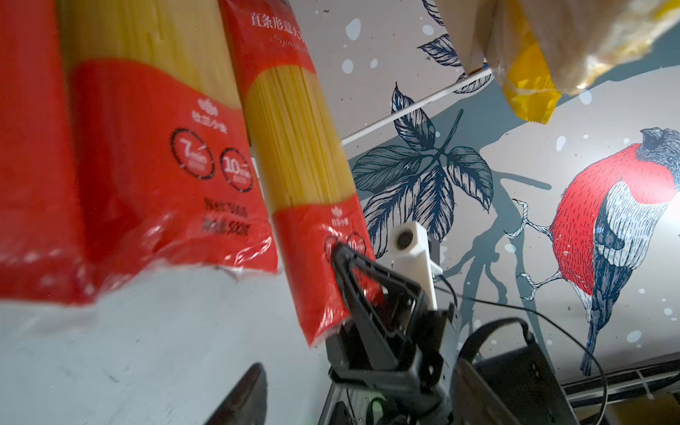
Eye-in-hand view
Relative to the spot at (132, 13), the spot at (406, 68) is further back by 0.423m.
The spot at (646, 355) and the spot at (633, 151) are 0.380m apart.
Out of the spot at (242, 224) and the spot at (633, 151), closest to the camera is the spot at (242, 224).
